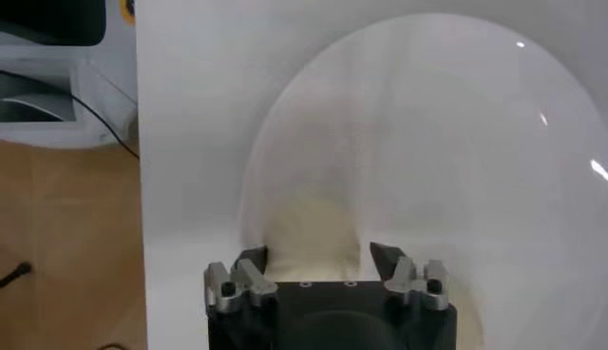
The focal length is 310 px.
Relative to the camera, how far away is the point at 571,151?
25.8cm

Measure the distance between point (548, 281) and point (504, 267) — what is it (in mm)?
40

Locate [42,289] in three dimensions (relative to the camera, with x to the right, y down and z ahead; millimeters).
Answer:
(-804, 330, 942)

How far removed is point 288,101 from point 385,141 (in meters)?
0.09

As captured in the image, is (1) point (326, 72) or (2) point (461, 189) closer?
(1) point (326, 72)

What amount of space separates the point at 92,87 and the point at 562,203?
0.87 metres

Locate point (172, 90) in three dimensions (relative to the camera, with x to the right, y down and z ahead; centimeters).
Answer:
(-10.4, -7.0, 24.2)

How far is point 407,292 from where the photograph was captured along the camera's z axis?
0.508 ft

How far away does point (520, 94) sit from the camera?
25.5 centimetres

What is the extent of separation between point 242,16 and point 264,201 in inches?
5.75

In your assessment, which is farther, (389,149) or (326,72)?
(389,149)

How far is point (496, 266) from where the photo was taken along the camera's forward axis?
0.876 feet

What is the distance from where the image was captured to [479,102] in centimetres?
25.7

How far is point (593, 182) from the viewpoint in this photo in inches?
10.17

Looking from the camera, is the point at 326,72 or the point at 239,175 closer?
the point at 326,72

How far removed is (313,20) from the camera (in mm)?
251

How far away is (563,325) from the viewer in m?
0.26

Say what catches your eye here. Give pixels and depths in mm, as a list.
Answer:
- bun (313, 223): 247 mm
